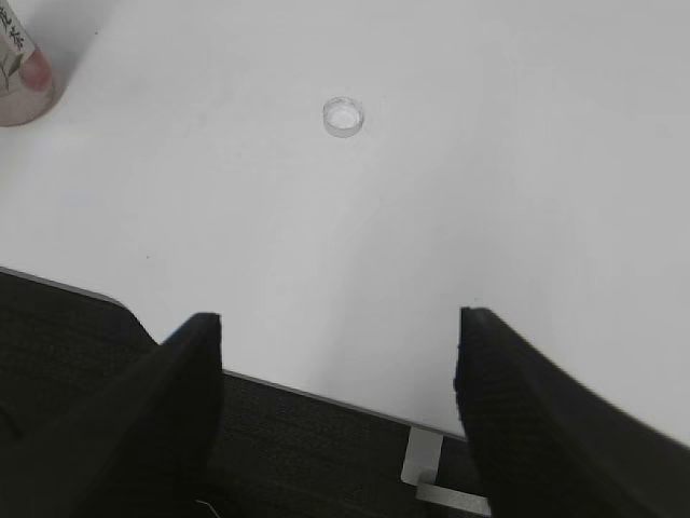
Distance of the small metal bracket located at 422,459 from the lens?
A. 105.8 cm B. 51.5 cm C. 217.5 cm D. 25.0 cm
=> A.
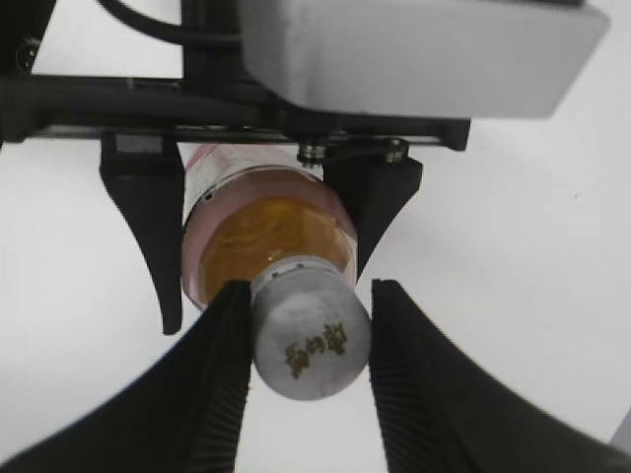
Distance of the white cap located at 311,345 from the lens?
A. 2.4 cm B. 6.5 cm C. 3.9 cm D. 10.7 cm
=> D.
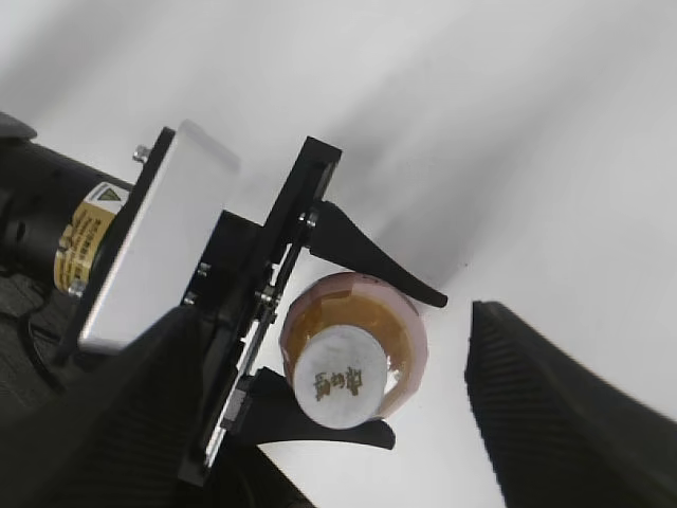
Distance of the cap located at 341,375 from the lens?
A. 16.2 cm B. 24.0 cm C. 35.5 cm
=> A.
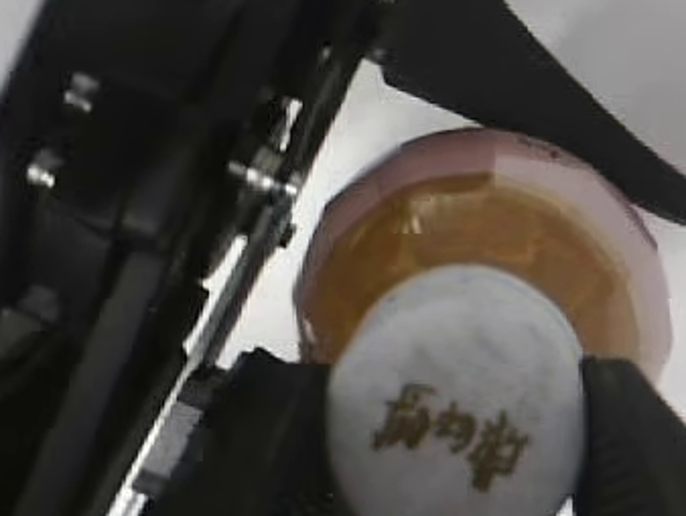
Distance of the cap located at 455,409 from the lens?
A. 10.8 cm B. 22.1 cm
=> A.
